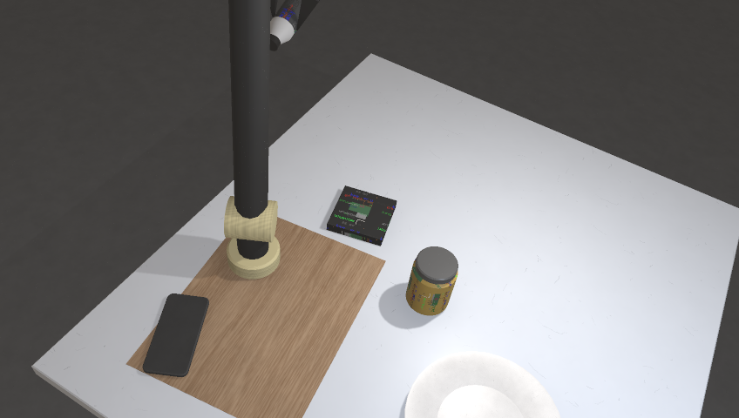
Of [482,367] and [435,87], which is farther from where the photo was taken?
[435,87]

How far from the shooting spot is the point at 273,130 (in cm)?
240.6

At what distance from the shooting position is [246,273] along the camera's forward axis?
108.8cm

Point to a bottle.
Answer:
(284, 23)

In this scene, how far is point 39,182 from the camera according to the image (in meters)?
2.118

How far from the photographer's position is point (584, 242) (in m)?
1.241

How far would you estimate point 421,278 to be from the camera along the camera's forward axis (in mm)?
1029

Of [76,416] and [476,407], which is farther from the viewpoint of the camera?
[76,416]

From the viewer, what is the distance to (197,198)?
2138 millimetres

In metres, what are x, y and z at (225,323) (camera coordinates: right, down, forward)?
(-0.239, 0.190, 1.042)

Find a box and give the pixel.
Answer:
(362, 215)

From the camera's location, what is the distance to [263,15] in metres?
0.820

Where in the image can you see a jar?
[431, 280]

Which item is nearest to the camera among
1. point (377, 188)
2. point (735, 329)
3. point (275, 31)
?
point (275, 31)

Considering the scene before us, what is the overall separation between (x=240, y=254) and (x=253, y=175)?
0.190 meters

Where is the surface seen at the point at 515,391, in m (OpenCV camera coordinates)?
(0.233, 0.291, 1.002)

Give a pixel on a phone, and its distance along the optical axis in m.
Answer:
(176, 335), 1.009 m

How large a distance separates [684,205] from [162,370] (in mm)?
1088

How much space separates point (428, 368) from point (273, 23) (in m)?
0.677

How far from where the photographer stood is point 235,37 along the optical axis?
2.735ft

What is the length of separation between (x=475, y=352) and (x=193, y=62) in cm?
203.4
